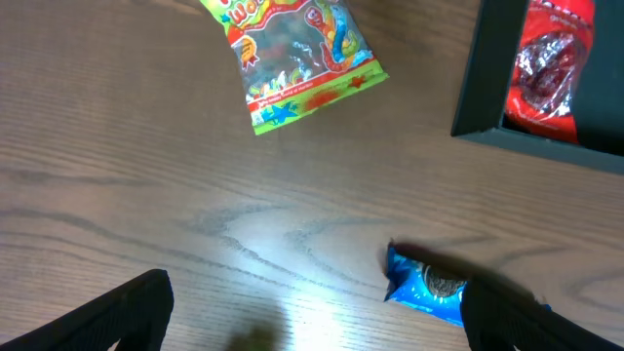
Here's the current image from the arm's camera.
Prompt: In the camera's view, should the gripper head right or left to get from the blue Oreo pack at (430, 292) to the Haribo packet at (308, 63)?
Response: Left.

Prompt: Is the blue Oreo pack at (430, 292) closer to the image's right edge than to its left edge?
Response: Yes.

